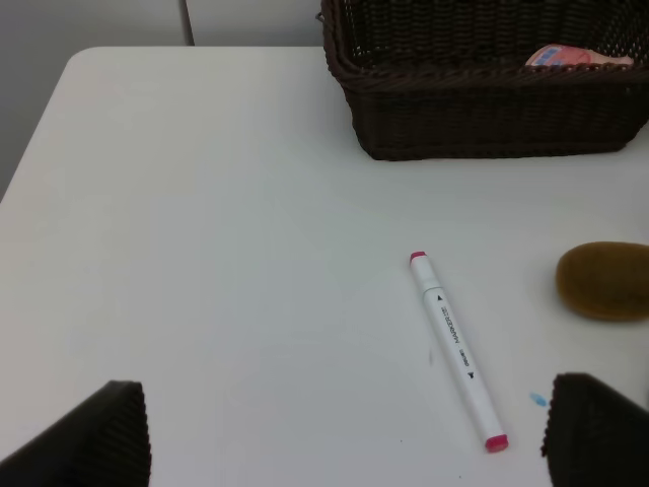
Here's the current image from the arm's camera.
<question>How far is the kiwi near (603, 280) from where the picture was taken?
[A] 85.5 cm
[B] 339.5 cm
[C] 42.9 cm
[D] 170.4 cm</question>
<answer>[C] 42.9 cm</answer>
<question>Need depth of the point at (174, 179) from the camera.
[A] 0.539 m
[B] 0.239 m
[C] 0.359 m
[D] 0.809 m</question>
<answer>[A] 0.539 m</answer>
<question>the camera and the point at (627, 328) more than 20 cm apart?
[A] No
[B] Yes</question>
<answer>[B] Yes</answer>
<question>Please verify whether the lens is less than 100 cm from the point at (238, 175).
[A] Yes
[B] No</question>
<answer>[A] Yes</answer>
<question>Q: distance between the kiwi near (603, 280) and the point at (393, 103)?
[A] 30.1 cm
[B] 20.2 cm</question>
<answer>[B] 20.2 cm</answer>
